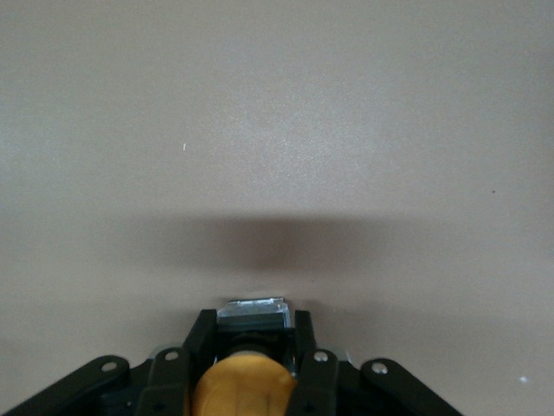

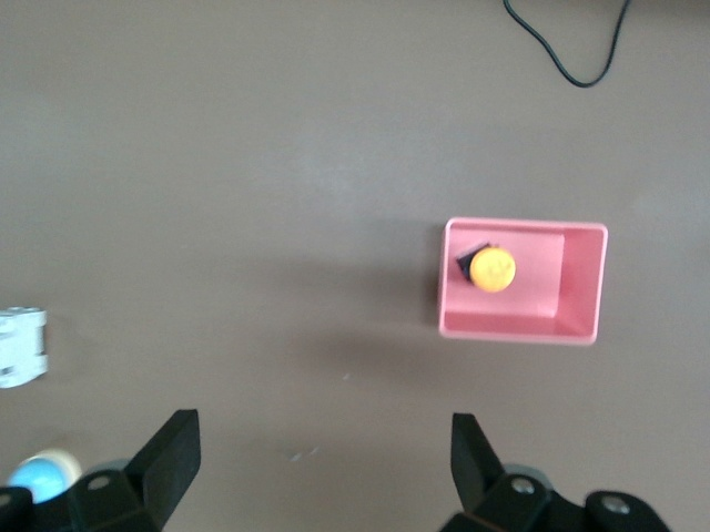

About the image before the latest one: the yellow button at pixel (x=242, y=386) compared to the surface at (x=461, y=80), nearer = yellow button at pixel (x=242, y=386)
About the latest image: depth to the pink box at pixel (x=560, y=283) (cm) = 45.6
